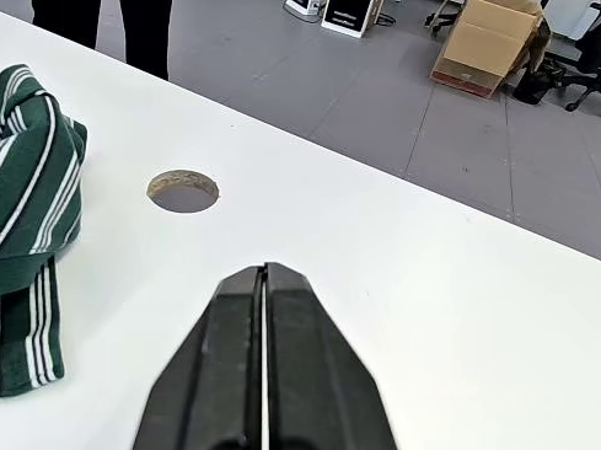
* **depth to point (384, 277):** 26cm.
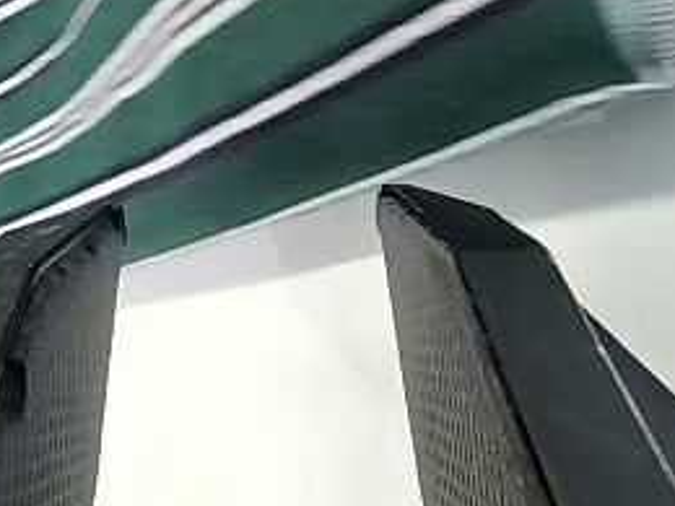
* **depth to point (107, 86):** 15cm.
